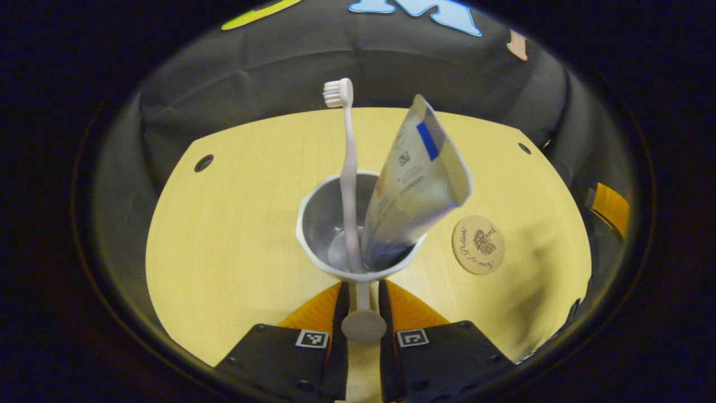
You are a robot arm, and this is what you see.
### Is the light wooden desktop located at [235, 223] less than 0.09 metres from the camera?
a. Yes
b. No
b

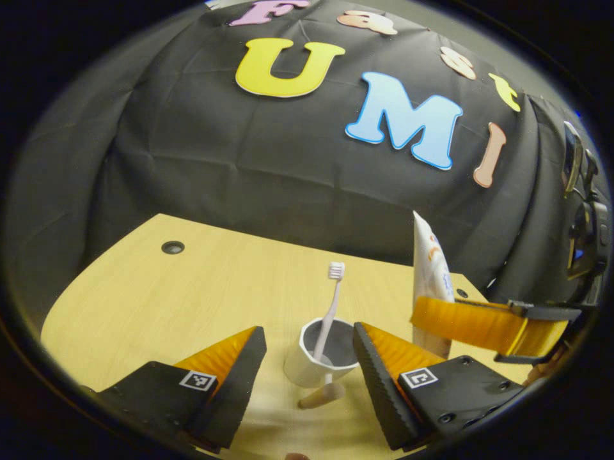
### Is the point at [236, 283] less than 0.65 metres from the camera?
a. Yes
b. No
a

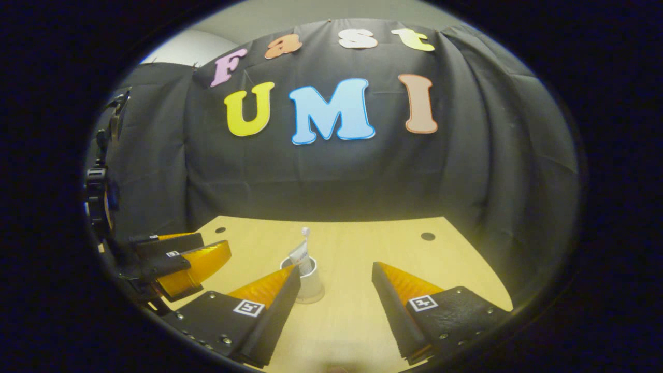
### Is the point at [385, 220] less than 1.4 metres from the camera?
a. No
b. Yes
b

